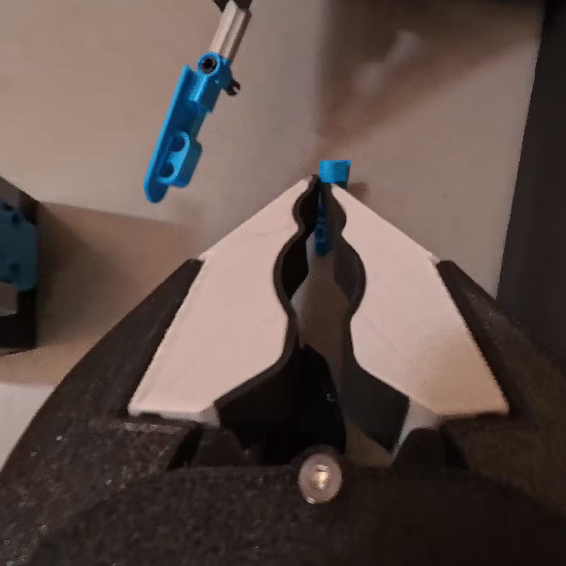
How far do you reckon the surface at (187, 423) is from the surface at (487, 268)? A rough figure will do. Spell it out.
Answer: Fourteen centimetres
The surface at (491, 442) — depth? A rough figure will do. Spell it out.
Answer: Six centimetres
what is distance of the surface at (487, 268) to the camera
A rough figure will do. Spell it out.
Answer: Sixteen centimetres
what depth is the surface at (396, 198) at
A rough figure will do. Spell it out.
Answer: Seventeen centimetres
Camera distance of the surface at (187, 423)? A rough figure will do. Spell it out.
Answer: Seven centimetres
